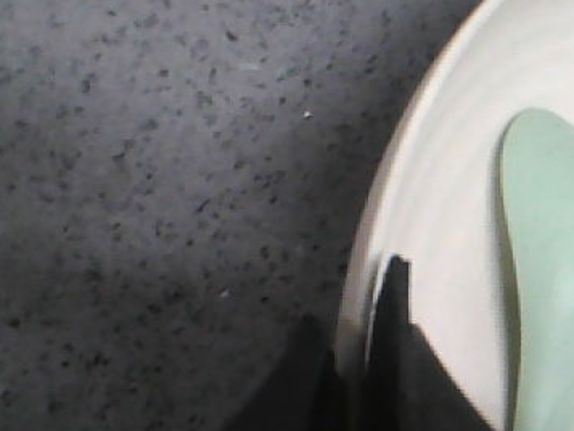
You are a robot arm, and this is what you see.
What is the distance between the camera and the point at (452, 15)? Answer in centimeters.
approximately 21.0 cm
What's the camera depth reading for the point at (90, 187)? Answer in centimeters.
approximately 16.9 cm
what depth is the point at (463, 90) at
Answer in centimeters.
approximately 18.2 cm
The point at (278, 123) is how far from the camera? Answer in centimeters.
approximately 18.7 cm
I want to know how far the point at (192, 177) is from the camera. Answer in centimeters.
approximately 17.7 cm
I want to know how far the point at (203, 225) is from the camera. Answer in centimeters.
approximately 17.6 cm
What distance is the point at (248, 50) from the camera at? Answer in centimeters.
approximately 18.7 cm
